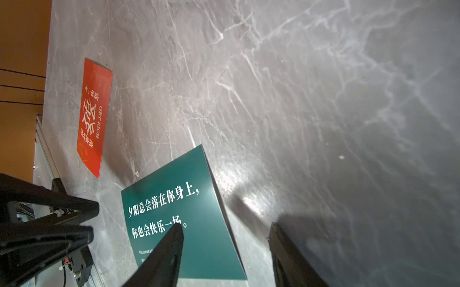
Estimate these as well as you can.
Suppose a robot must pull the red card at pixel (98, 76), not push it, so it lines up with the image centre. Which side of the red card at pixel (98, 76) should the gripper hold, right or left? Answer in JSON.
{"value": "right"}
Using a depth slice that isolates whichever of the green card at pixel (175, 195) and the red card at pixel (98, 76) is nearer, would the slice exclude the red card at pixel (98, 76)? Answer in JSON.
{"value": "yes"}
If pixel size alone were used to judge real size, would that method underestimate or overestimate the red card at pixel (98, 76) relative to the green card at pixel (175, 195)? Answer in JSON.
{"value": "underestimate"}
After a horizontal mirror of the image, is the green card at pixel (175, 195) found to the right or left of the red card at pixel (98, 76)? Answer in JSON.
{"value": "left"}
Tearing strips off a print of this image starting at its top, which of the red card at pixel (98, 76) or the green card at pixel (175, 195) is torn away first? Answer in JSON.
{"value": "the red card"}
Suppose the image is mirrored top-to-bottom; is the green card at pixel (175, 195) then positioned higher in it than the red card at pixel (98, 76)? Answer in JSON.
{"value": "yes"}
